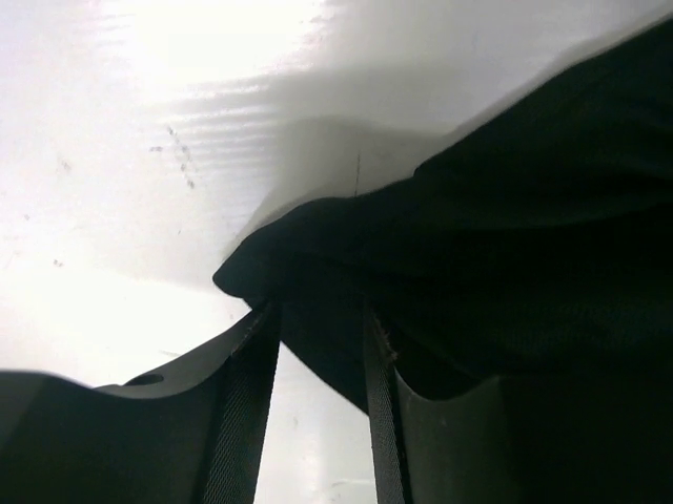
### For alignment with the fabric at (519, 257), would you move the gripper left or right? Tell me briefly.
Right, judging by the image.

